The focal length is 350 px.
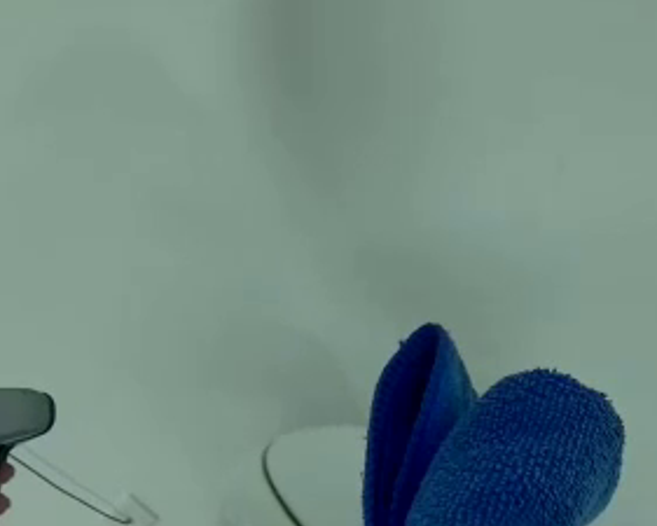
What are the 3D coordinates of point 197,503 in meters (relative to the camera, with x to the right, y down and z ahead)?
(-0.332, 0.509, 0.689)

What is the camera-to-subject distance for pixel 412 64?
351 mm

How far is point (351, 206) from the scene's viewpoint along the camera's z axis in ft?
1.590

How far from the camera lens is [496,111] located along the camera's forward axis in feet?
0.996

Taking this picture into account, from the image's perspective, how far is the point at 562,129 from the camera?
26.6 centimetres

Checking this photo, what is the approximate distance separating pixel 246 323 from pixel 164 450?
13.01 inches

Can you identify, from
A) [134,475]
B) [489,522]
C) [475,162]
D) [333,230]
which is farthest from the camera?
[134,475]

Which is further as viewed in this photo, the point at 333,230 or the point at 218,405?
the point at 218,405

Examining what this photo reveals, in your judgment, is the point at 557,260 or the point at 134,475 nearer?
the point at 557,260

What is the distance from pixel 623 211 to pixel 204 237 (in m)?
0.635

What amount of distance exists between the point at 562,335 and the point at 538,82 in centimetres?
23.5

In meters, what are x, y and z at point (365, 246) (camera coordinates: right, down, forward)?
(0.048, -0.022, 0.479)

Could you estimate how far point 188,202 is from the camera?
68.5 cm

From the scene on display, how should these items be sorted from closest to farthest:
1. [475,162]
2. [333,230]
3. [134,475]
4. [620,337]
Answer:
[620,337]
[475,162]
[333,230]
[134,475]

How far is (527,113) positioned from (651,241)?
0.153m

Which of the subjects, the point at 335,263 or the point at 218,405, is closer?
the point at 335,263

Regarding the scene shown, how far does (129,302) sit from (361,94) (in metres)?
0.534

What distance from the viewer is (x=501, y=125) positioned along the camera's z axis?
11.92 inches

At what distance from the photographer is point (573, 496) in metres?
0.059

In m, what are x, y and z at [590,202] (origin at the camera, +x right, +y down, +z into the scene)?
(0.212, -0.067, 0.257)

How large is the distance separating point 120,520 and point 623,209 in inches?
38.40

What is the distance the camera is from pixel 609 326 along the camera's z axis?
25.3 centimetres

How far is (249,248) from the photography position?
2.046 ft
